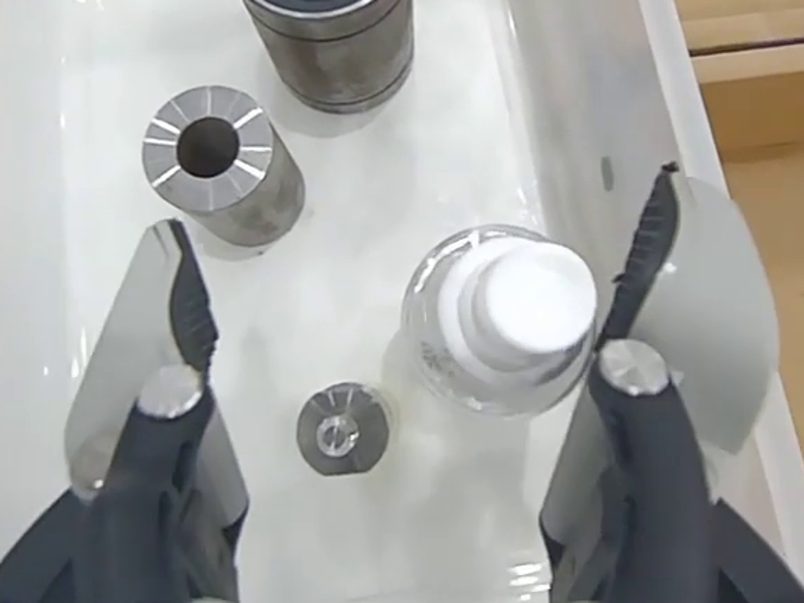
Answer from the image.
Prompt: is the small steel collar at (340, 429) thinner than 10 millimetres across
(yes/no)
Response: No

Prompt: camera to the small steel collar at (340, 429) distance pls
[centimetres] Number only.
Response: 17.2

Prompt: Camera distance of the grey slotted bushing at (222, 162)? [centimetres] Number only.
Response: 19.9

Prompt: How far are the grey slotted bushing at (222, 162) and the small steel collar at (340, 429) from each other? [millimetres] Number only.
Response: 86

